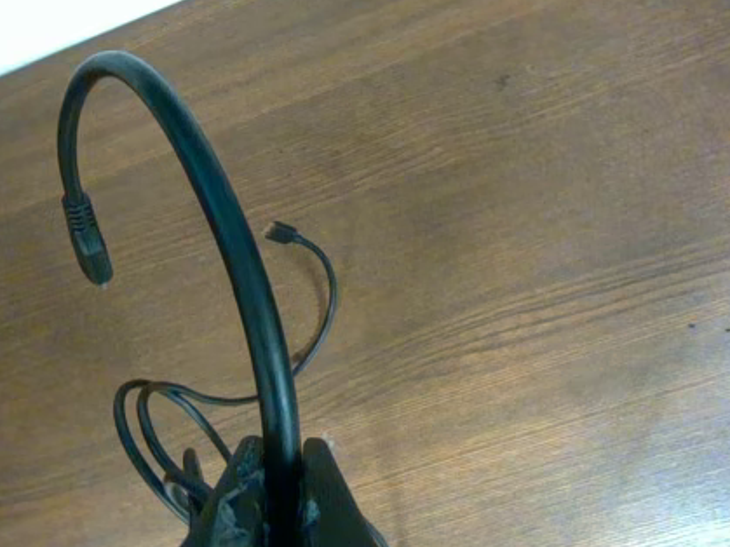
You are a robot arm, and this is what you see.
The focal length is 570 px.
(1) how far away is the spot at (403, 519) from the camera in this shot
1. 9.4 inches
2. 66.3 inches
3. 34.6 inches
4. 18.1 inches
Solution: 4
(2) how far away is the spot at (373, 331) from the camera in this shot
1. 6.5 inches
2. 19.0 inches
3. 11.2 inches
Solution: 2
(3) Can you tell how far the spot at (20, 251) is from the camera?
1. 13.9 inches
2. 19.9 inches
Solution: 2
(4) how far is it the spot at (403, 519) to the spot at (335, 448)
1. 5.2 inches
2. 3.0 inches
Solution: 2
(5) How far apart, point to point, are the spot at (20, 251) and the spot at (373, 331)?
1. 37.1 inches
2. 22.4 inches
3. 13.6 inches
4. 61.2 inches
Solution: 3
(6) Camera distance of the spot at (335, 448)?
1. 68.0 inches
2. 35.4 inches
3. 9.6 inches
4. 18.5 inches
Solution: 4
